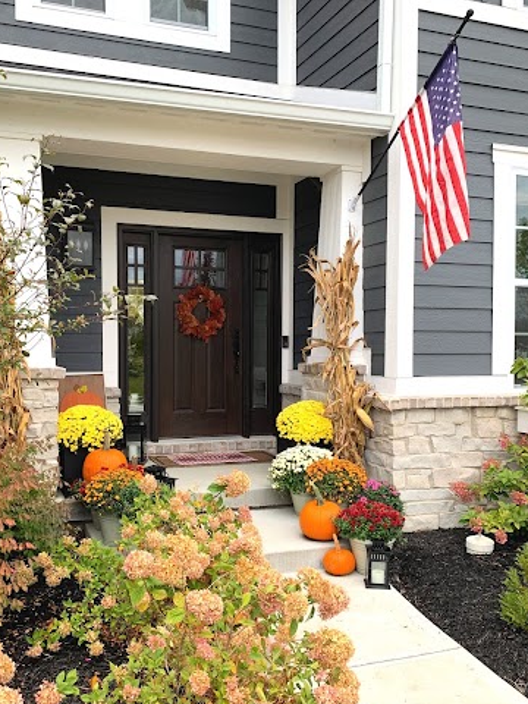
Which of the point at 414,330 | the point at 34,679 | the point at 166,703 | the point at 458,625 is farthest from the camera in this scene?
the point at 414,330

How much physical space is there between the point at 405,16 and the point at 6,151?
285cm

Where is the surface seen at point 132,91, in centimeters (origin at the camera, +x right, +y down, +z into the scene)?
(-83, -164, 417)

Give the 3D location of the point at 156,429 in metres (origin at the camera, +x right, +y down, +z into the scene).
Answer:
(-1.01, 0.72, 6.09)

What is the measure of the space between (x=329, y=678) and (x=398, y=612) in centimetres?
163

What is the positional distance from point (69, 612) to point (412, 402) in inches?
103

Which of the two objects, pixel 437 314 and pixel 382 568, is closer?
pixel 382 568

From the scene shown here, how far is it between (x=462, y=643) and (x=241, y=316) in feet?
12.8

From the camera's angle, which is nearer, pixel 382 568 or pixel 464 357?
pixel 382 568

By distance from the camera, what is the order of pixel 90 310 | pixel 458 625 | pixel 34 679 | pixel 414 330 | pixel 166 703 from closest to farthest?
pixel 166 703 → pixel 34 679 → pixel 458 625 → pixel 414 330 → pixel 90 310

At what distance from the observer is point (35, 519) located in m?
3.26

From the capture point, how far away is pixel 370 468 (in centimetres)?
482

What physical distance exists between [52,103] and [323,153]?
6.39ft

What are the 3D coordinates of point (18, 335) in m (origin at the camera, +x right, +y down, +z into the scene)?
(-1.47, -0.10, 3.87)

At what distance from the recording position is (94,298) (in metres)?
5.63

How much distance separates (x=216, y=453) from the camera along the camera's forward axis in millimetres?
6023

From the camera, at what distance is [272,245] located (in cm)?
646

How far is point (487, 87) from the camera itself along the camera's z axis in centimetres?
492

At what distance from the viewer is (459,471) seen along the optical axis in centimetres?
475

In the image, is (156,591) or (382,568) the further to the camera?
(382,568)

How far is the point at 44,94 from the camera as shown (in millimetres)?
4055

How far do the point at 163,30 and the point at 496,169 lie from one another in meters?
3.03

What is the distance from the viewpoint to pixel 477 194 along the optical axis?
4859 mm
